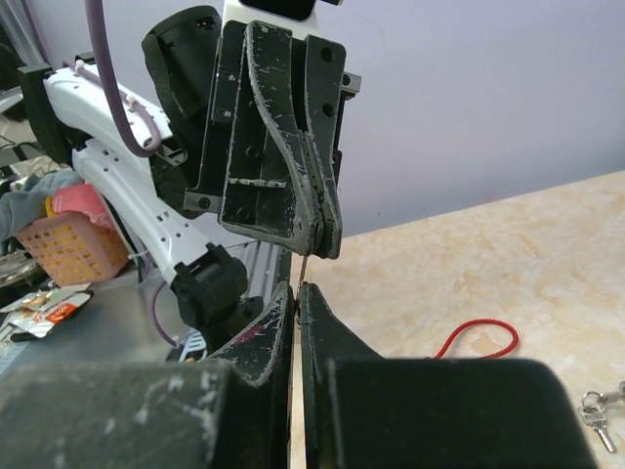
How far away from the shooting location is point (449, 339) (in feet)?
1.474

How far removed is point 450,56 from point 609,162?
38.9 cm

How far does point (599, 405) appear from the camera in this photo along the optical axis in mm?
339

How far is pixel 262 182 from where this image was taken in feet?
0.585

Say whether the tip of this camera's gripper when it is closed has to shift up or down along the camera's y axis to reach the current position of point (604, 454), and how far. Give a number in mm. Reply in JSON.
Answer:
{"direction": "down", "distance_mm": 157}

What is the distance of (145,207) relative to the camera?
1.497 ft

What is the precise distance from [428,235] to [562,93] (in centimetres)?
35.5

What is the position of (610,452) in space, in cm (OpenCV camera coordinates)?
(24.3, 17.5, 30.9)

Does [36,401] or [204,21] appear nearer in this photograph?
[36,401]

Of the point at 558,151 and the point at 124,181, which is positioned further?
the point at 558,151

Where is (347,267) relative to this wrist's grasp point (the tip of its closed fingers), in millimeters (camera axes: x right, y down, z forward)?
(62, 30, 498)

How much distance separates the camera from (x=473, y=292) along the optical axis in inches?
20.20

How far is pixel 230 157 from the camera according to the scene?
183mm

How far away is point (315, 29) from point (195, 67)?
8.3 centimetres

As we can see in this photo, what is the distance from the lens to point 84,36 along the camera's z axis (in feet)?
2.045

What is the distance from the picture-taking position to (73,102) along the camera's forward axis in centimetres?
40.0

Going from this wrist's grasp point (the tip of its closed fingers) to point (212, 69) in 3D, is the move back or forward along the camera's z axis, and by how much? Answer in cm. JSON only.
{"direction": "forward", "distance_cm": 9.4}

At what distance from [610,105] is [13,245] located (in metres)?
1.665

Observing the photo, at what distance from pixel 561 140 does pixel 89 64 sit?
775mm

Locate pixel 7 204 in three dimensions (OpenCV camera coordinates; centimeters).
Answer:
(-57.2, -6.2, 70.9)

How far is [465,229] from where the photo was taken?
65.0 cm

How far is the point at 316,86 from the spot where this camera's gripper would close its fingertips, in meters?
0.098

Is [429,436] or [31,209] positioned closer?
[429,436]

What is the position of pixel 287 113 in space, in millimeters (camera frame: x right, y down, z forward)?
(-11, -53, 165)

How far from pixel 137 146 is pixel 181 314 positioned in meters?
0.235

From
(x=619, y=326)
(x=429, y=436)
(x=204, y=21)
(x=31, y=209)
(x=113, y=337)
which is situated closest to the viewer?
(x=429, y=436)

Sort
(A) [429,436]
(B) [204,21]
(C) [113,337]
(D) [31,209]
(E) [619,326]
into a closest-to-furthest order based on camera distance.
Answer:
(A) [429,436]
(B) [204,21]
(E) [619,326]
(C) [113,337]
(D) [31,209]
